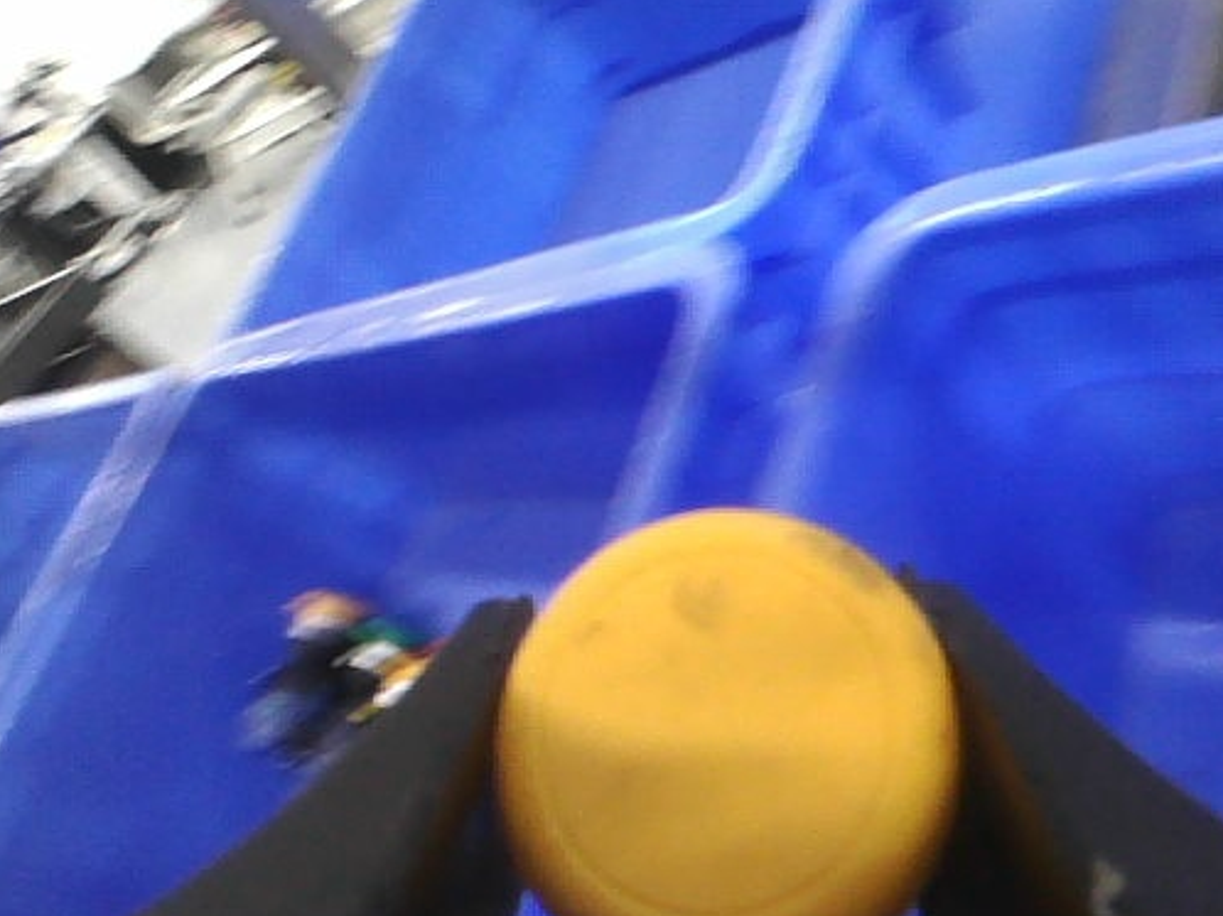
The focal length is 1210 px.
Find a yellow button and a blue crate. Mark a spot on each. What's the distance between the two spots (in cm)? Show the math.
Yellow button: pixel (730, 745), depth ≈ 9.2 cm
Blue crate: pixel (1145, 389), depth ≈ 34.9 cm
Gap across the image ≈ 12.9 cm
Depth gap = 34.9 - 9.2 = 25.7 cm
Distance = √(gap across the image² + depth gap²) = √(12.9² + 25.7²) = 28.8 cm
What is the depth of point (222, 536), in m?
0.660
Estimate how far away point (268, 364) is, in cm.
59.7
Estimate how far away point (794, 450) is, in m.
0.308
